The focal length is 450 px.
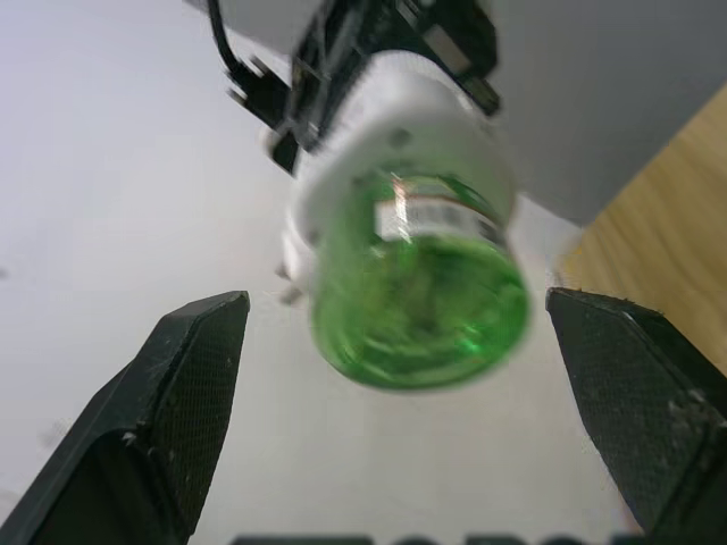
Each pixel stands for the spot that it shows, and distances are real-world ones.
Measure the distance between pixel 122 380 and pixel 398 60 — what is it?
10.9 centimetres

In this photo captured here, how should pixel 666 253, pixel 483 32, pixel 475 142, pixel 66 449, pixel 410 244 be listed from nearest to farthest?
pixel 66 449, pixel 410 244, pixel 475 142, pixel 483 32, pixel 666 253

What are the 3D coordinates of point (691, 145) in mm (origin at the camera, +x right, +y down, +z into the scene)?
(334, -129, 454)

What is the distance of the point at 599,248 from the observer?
0.529m

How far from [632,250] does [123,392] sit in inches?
20.34

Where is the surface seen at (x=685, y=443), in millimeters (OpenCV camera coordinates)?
(45, 24, 62)

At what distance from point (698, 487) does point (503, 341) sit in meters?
0.051

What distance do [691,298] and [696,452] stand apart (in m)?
0.379

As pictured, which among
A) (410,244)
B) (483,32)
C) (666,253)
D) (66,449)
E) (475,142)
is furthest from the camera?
(666,253)

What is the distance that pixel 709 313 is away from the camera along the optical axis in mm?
343

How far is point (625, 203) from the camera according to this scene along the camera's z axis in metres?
0.521

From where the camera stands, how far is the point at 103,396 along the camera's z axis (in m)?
0.063

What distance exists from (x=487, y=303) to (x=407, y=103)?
0.052m

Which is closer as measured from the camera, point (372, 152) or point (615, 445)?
point (615, 445)

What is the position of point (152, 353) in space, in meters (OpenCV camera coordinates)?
(-0.033, 0.013, 0.070)

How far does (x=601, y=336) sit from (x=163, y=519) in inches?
3.14

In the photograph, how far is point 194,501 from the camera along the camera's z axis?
70 mm

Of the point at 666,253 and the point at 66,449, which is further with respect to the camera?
the point at 666,253

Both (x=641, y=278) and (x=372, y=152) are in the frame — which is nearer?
(x=372, y=152)

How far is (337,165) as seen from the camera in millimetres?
113

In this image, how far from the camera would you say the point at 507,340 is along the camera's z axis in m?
0.108

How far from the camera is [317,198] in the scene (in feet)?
0.383

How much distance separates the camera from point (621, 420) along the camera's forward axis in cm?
7.6
